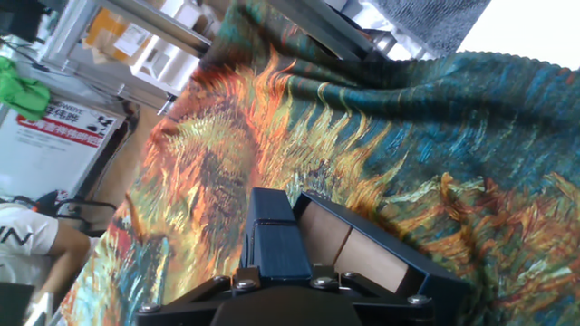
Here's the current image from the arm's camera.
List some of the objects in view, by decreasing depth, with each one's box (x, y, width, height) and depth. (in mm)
1. white sign board: [0, 100, 117, 99]; 2890 mm
2. green plastic bag: [0, 56, 50, 65]; 2542 mm
3. metal frame: [39, 0, 60, 63]; 1610 mm
4. colorful patterned cloth: [62, 2, 518, 323]; 361 mm

